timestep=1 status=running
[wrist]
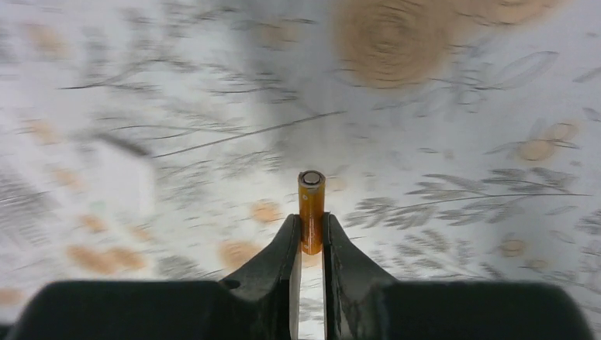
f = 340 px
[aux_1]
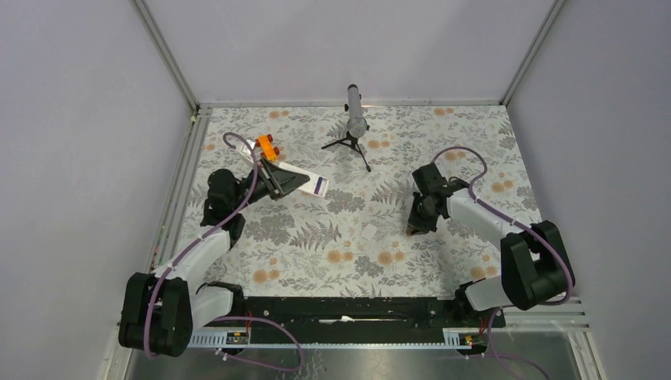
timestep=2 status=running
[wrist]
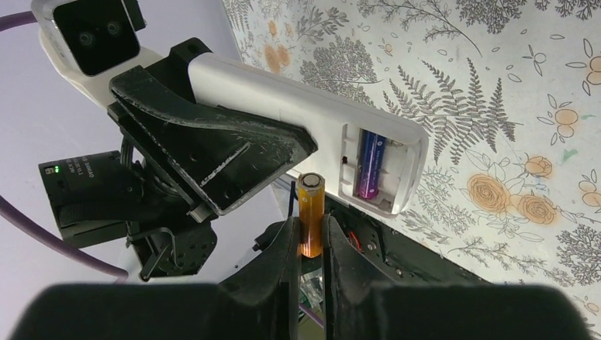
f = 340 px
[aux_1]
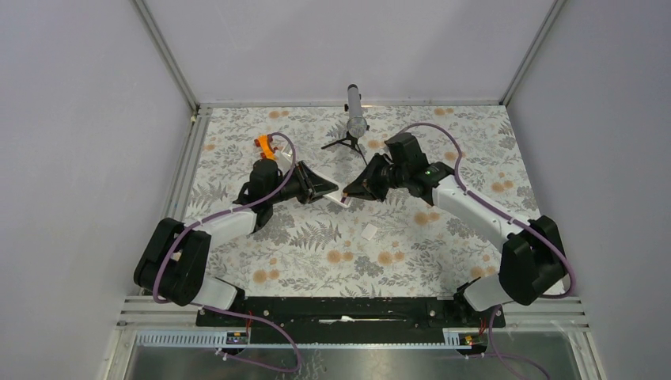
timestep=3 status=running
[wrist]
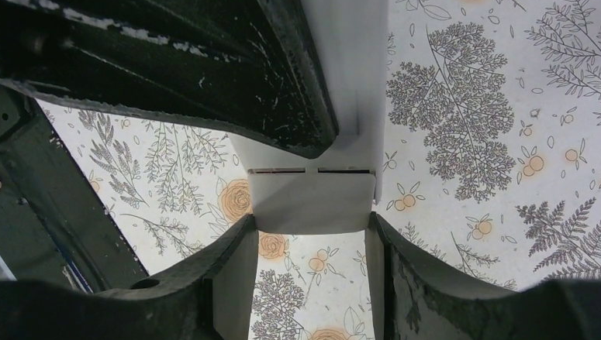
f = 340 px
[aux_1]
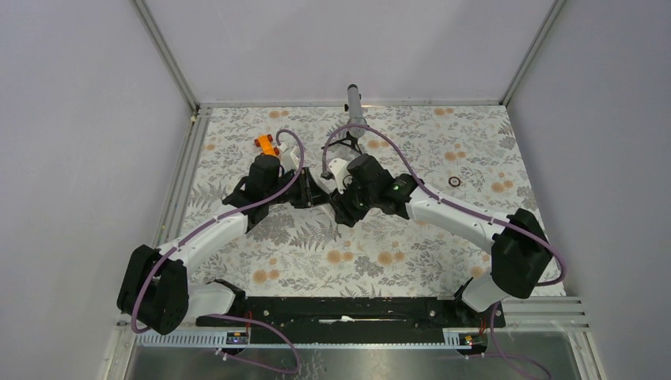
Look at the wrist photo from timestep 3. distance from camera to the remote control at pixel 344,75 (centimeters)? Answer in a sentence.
Measured from the camera, the remote control at pixel 344,75 is 9.5cm away.

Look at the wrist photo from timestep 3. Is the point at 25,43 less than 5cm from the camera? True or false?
false

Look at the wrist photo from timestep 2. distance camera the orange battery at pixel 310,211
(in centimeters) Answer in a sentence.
The orange battery at pixel 310,211 has a depth from the camera of 12.9cm.

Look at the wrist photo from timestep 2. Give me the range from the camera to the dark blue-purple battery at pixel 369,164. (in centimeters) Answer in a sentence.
Seen from the camera, the dark blue-purple battery at pixel 369,164 lies at a depth of 15.0cm.

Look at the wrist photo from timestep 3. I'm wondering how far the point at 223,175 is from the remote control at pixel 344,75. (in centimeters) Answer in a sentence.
The real-world distance between the remote control at pixel 344,75 and the point at 223,175 is approximately 20.5cm.

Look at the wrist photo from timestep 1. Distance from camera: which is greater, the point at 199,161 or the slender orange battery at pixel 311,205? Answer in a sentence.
Ranking the point at 199,161 and the slender orange battery at pixel 311,205 by depth, the farther comes out as the point at 199,161.

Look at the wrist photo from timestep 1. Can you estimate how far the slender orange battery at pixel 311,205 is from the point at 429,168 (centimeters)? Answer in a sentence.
The segment joining the point at 429,168 and the slender orange battery at pixel 311,205 has a length of 6.1cm.

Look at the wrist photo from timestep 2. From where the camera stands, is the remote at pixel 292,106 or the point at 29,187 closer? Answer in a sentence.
For the remote at pixel 292,106 versus the point at 29,187, closer to the camera is the remote at pixel 292,106.

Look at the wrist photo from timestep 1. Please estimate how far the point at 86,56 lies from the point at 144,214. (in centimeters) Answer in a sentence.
The 3D distance between the point at 86,56 and the point at 144,214 comes to 10.4cm.

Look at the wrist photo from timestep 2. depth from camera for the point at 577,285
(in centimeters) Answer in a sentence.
In camera coordinates, the point at 577,285 has a depth of 25.5cm.

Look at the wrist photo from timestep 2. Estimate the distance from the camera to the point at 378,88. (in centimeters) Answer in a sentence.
The z-distance from the camera to the point at 378,88 is 34.6cm.

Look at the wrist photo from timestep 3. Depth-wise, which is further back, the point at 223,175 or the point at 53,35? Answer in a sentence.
Looking at the point at 223,175 and the point at 53,35, the one further back is the point at 223,175.

